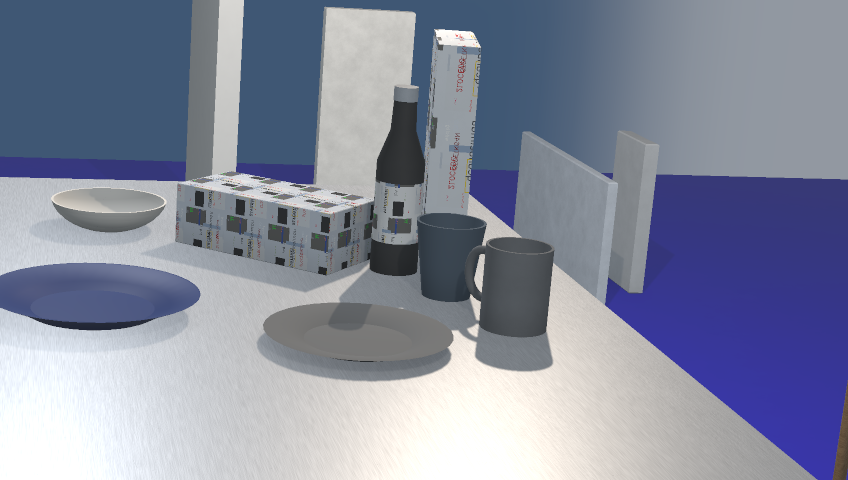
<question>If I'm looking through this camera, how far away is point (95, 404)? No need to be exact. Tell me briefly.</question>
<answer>About 133 cm.</answer>
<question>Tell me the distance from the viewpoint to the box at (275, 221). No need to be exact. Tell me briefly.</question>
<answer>About 183 cm.</answer>
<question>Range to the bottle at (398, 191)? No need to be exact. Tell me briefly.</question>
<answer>Roughly 180 cm.</answer>
